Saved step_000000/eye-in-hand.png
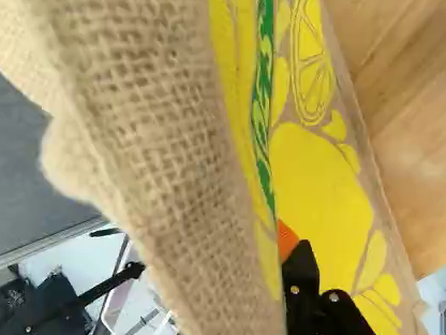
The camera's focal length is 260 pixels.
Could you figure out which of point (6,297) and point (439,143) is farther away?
point (6,297)
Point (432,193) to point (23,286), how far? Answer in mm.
6168
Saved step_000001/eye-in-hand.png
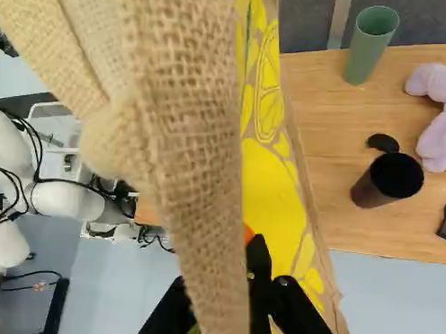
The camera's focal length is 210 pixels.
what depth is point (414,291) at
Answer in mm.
900
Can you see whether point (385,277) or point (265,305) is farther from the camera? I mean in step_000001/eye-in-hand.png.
point (385,277)
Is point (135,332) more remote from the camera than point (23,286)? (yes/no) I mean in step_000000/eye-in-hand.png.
no
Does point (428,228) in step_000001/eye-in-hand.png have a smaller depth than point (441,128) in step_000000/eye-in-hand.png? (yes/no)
no
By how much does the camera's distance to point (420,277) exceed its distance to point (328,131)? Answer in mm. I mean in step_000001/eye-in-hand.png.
308
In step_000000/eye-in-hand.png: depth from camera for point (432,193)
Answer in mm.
261
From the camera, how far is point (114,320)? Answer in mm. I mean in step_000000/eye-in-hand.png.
952
